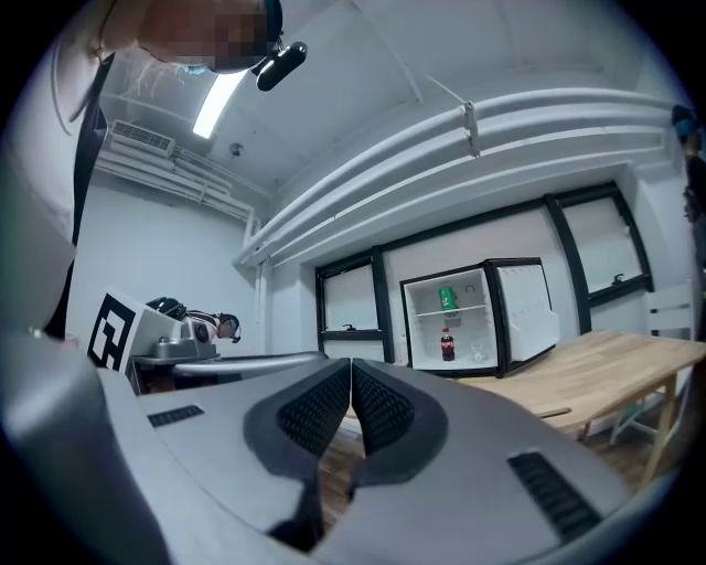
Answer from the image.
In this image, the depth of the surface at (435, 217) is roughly 1.25 m.
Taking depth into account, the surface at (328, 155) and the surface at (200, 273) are 2.33 m apart.
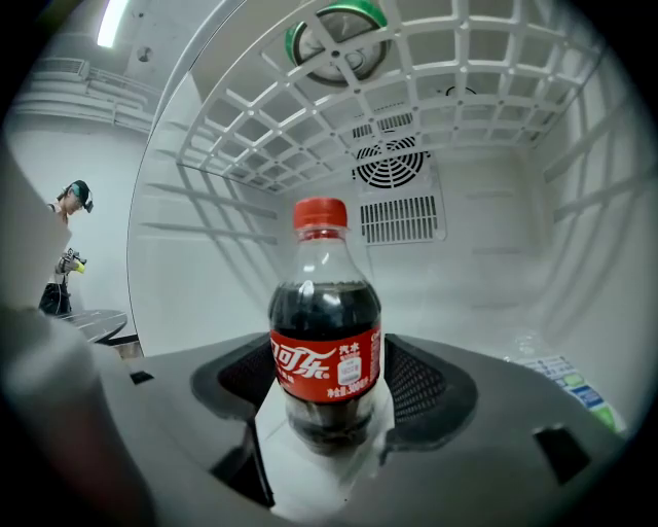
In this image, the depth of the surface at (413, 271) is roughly 0.16 m.
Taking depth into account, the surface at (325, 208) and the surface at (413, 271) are 0.13 m apart.
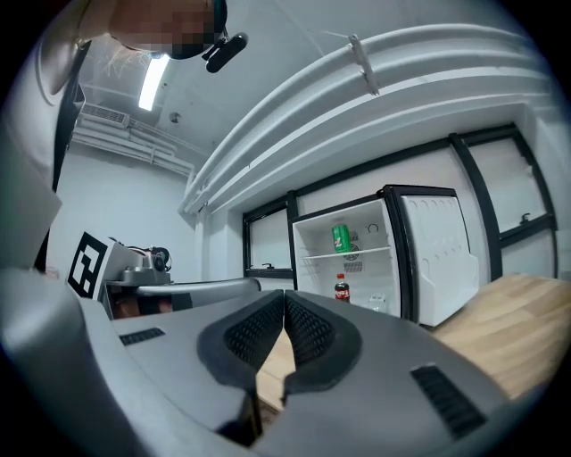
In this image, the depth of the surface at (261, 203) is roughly 1.74 m.
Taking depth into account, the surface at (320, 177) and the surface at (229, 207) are 1.31 m apart.
